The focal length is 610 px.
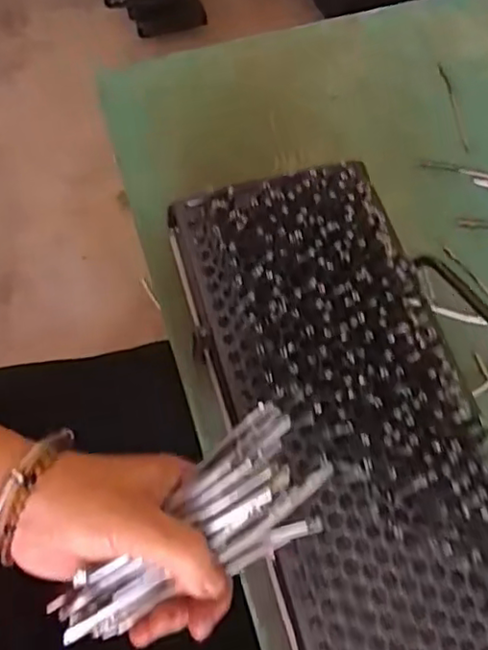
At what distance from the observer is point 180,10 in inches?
45.37

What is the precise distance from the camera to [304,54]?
1.780ft

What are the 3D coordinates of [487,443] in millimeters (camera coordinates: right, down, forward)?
(133, 58, 342)

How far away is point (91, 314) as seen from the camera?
3.633 ft

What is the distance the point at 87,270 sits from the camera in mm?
1173

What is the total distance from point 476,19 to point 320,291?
42.7 cm

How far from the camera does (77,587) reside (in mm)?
353

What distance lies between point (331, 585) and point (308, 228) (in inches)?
7.62

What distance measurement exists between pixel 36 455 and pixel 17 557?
0.163ft

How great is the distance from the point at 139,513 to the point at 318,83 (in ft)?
1.323

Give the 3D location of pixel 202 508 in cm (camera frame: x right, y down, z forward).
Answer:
(-2.0, 8.7, 33.8)

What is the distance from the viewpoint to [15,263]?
1.190 metres

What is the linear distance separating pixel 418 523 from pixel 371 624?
54 mm

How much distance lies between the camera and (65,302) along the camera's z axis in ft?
3.714

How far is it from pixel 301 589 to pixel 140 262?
34.33 inches

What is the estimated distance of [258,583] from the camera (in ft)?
1.334

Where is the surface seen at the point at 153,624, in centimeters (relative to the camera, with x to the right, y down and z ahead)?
(-4.3, 13.8, 33.2)

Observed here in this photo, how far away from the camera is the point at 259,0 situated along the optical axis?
4.068ft
